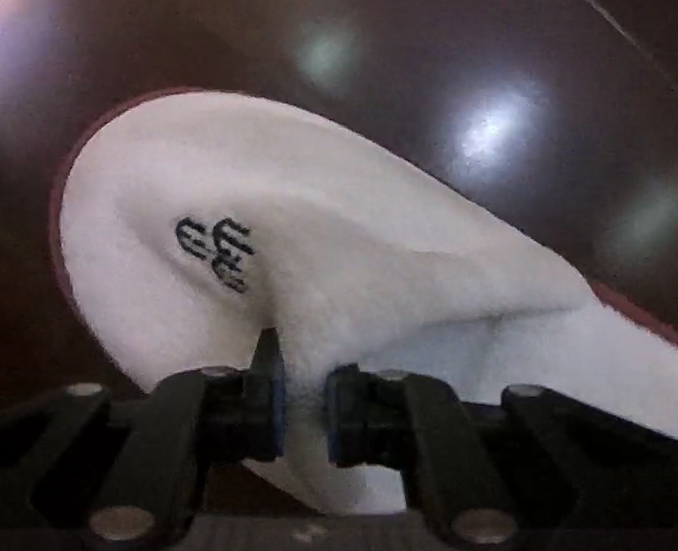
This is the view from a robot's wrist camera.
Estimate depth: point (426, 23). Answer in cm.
Roughly 24.4 cm.
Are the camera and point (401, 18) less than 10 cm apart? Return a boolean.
False
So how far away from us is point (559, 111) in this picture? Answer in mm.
Roughly 254 mm.
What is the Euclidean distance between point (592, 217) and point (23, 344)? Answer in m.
Roughly 0.252 m.
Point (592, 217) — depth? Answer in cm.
Roughly 26.0 cm.
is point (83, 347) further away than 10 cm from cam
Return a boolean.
True
